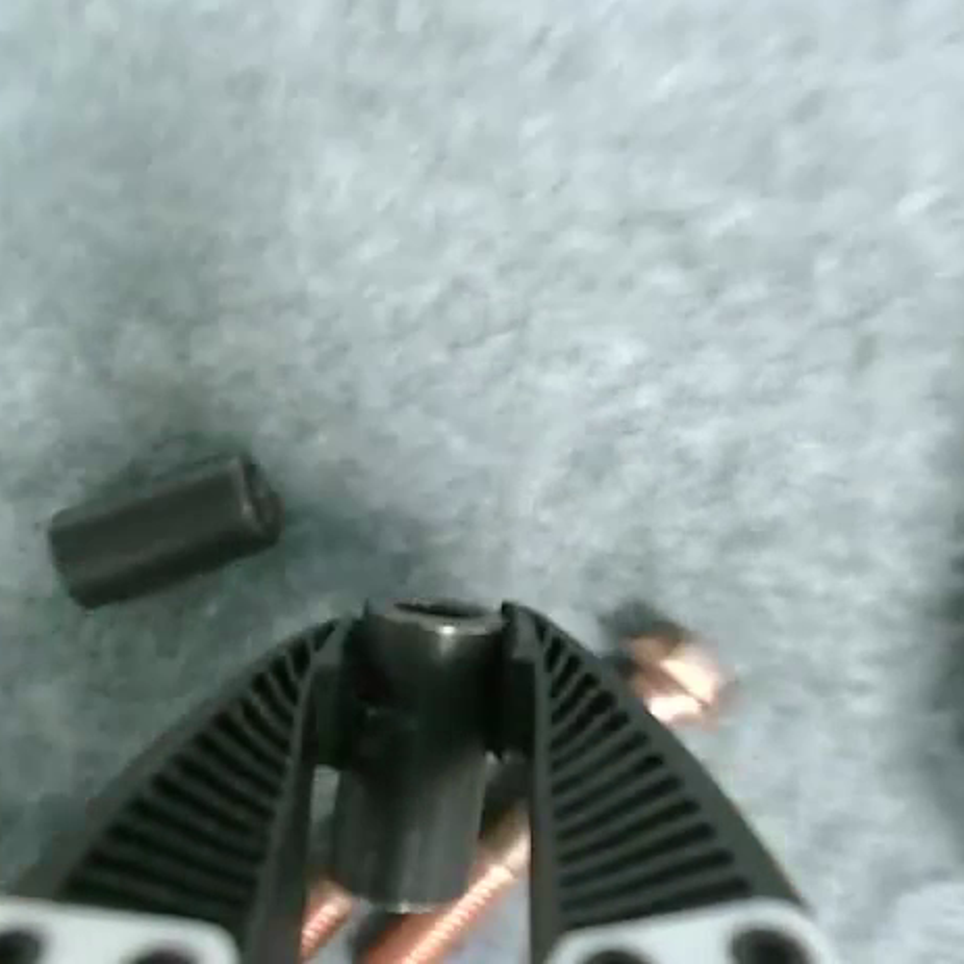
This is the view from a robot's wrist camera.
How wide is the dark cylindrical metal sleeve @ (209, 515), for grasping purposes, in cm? 1.6 cm.
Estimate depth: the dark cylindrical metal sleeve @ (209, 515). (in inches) 6.0 in.
